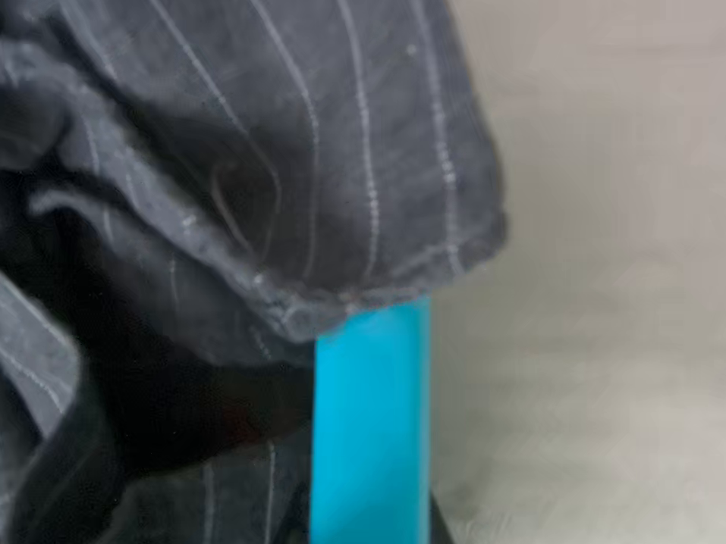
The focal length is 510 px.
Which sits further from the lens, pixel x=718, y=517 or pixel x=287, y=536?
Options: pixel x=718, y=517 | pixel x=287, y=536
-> pixel x=718, y=517
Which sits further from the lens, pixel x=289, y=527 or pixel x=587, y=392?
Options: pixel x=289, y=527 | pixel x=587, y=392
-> pixel x=587, y=392
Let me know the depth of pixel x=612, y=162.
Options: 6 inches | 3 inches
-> 6 inches
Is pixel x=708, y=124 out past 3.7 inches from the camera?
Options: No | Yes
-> Yes
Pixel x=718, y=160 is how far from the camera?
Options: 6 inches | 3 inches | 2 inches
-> 6 inches
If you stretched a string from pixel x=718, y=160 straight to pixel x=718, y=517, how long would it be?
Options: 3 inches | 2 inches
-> 3 inches
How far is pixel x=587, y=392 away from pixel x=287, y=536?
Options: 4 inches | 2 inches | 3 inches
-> 4 inches
